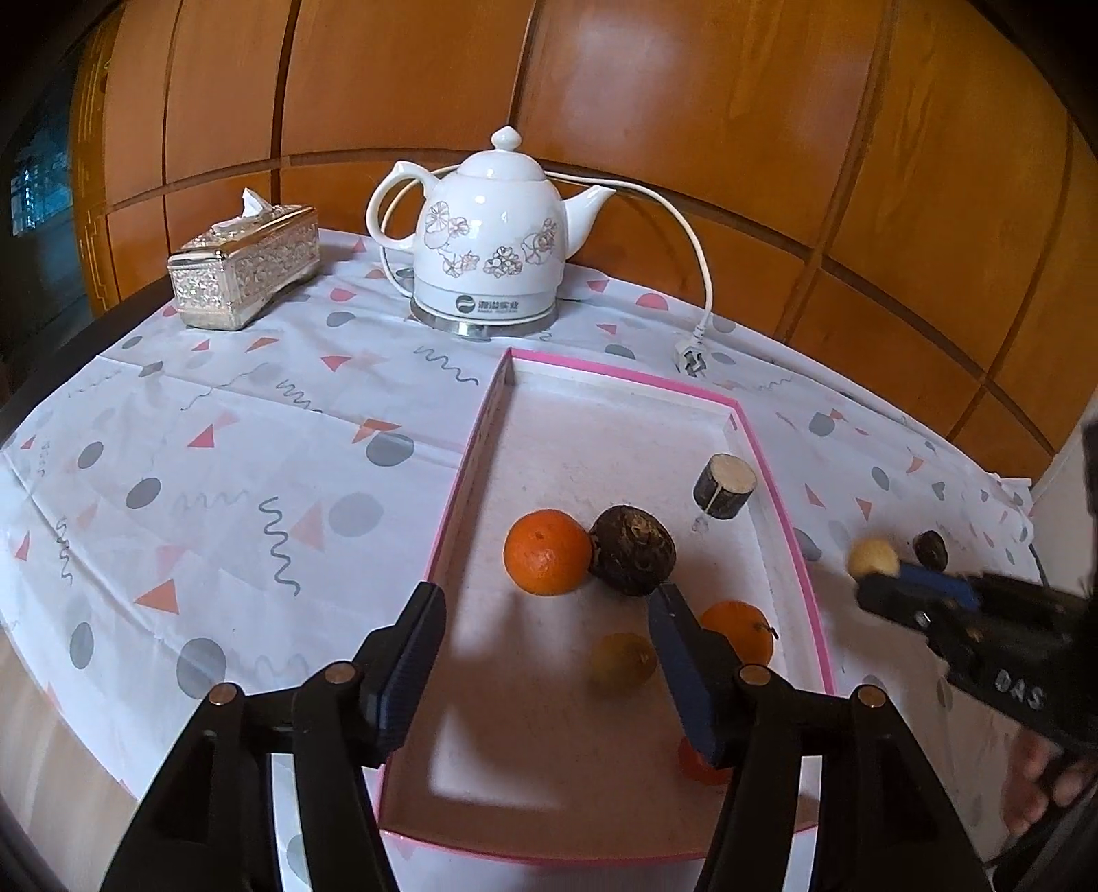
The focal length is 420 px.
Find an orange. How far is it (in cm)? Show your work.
Position in the image: (547, 549)
Opposite edges: (504, 552), (591, 552)
Size in the image = 591 - 504 = 87 px
True size: about 3.9 cm
Distance = focal length * true size / size in the image = 420 * 3.9 / 87 = 18.8 cm
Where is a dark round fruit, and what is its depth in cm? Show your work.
Position in the image: (635, 549)
Opposite edges: (593, 525), (668, 576)
Size in the image = sqrt((668 - 593)^2 + (576 - 525)^2) = 91 px
True size: about 4.5 cm
Distance = focal length * true size / size in the image = 420 * 4.5 / 91 = 20.8 cm
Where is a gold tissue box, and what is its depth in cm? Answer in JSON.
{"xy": [226, 274], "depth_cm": 29.2}
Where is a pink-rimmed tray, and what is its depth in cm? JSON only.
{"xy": [512, 763], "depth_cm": 13.8}
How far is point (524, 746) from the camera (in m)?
0.144
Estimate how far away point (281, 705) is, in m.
0.066
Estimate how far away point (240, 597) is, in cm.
16.3
